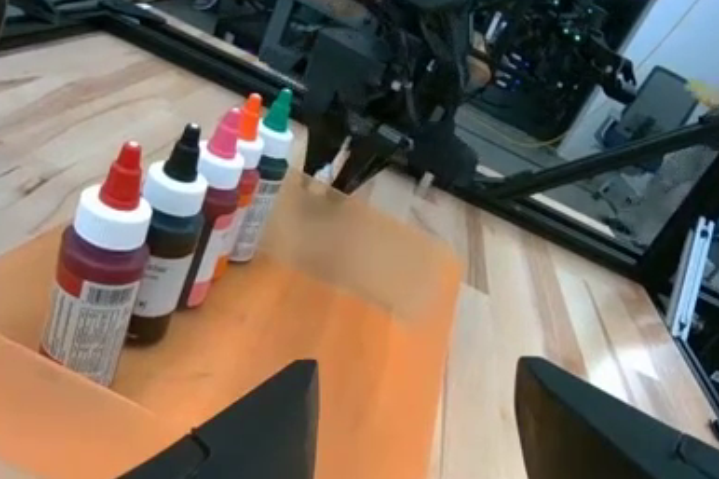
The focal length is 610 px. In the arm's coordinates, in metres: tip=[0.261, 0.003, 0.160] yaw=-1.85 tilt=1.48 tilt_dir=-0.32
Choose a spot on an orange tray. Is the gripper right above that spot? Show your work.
Orange tray: at (339, 299)
Where the gripper would land: below the image
Offset right in the image: about 0.028 m
Offset up in the image: about 0.304 m
Image right, in the arm's axes = (cos(yaw), sin(yaw)) = (cos(-1.85), sin(-1.85)) = (-0.276, -0.961)
Image up, in the arm's axes = (-sin(yaw), cos(yaw)) = (0.961, -0.276)
Move = offset right * image right + offset up * image up = 0.028 * (-0.276, -0.961) + 0.304 * (0.961, -0.276) = (0.284, -0.111) m
New position = tip + move = (0.261, 0.003) + (0.284, -0.111) = (0.545, -0.108) m
Distance to move = sqrt(0.284^2 + (-0.111)^2) = 0.305 m
Lined up (within 0.02 m)? 0.305 >= 0.02, so no
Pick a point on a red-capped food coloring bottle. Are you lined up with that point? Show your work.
Red-capped food coloring bottle: at (105, 250)
Where the gripper would land: below the image
Offset right in the image: about -0.093 m
Offset up in the image: about 0.128 m
Image right, in the arm's axes = (cos(yaw), sin(yaw)) = (cos(-1.85), sin(-1.85)) = (-0.276, -0.961)
Image up, in the arm's axes = (-sin(yaw), cos(yaw)) = (0.961, -0.276)
Move = offset right * image right + offset up * image up = -0.093 * (-0.276, -0.961) + 0.128 * (0.961, -0.276) = (0.149, 0.054) m
New position = tip + move = (0.261, 0.003) + (0.149, 0.054) = (0.410, 0.057) m
Distance to move = sqrt(0.149^2 + 0.054^2) = 0.158 m
Lined up (within 0.02 m)? 0.158 >= 0.02, so no
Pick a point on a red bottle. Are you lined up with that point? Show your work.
Red bottle: at (220, 159)
Where the gripper would land: below the image
Offset right in the image: about -0.073 m
Offset up in the image: about 0.219 m
Image right, in the arm's axes = (cos(yaw), sin(yaw)) = (cos(-1.85), sin(-1.85)) = (-0.276, -0.961)
Image up, in the arm's axes = (-sin(yaw), cos(yaw)) = (0.961, -0.276)
Move = offset right * image right + offset up * image up = -0.073 * (-0.276, -0.961) + 0.219 * (0.961, -0.276) = (0.231, 0.010) m
New position = tip + move = (0.261, 0.003) + (0.231, 0.010) = (0.492, 0.013) m
Distance to move = sqrt(0.231^2 + 0.010^2) = 0.231 m
Lined up (within 0.02 m)? 0.231 >= 0.02, so no
